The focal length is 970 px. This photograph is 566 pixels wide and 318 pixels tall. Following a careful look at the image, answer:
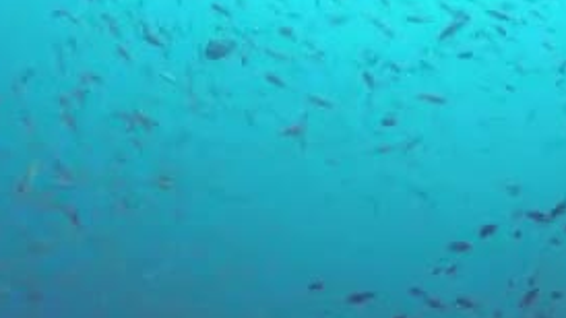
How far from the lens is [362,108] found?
6952cm

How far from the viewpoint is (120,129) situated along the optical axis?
61.5 meters

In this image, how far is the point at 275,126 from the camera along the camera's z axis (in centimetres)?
6714

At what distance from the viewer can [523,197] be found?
7980 centimetres

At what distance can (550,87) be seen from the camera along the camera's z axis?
7798cm

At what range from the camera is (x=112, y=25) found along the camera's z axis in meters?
16.7
